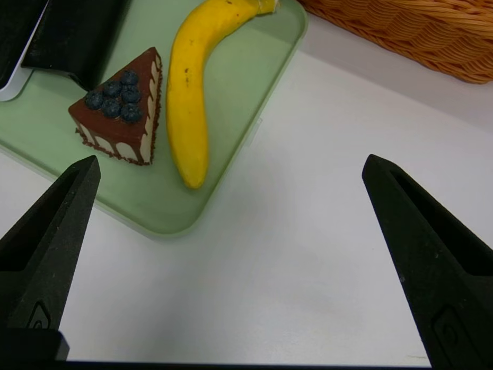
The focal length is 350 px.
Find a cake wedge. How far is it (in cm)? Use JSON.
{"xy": [121, 115], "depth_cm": 26.8}
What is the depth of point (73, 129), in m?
0.318
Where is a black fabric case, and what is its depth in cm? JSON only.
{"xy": [81, 24], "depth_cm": 30.6}
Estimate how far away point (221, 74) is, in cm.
33.0
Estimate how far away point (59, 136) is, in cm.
31.6
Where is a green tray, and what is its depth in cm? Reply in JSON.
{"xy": [44, 136], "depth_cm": 31.7}
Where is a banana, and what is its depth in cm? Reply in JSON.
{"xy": [187, 94], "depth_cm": 28.2}
